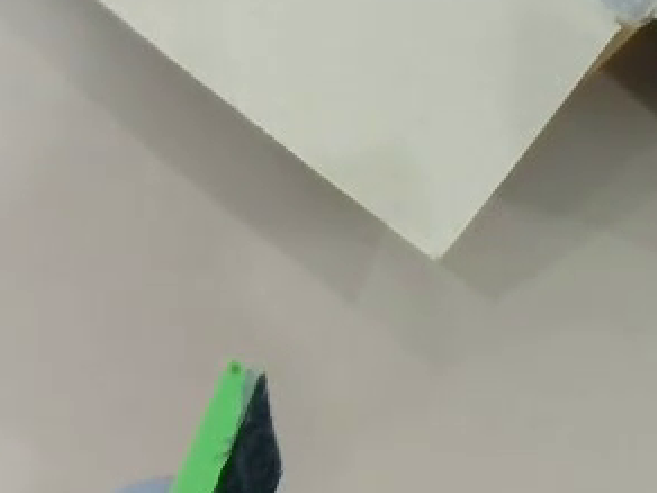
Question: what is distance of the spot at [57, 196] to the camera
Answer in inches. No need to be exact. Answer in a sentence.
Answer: The z-distance from the camera to the spot at [57, 196] is 16 in.

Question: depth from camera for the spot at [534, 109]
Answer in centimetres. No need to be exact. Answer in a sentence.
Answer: Along the camera's viewing axis, the spot at [534, 109] is 31 cm out.

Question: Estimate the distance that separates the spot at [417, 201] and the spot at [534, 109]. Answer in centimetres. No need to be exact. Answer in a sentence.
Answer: The distance of the spot at [417, 201] from the spot at [534, 109] is about 6 cm.

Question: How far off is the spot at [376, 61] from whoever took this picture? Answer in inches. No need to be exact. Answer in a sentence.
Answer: The spot at [376, 61] has a depth from the camera of 13 in.

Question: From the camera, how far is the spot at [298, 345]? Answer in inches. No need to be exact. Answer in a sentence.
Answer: From the viewpoint of this photo, the spot at [298, 345] is 16 in away.

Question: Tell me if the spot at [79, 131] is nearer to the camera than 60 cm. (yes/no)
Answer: Yes

